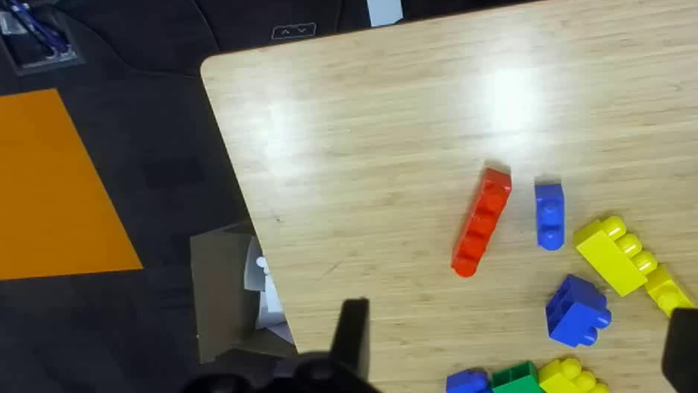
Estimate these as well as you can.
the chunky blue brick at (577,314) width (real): 2.8 inches
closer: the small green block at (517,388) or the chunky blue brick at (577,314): the chunky blue brick
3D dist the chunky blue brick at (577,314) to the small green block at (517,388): 7.3 inches
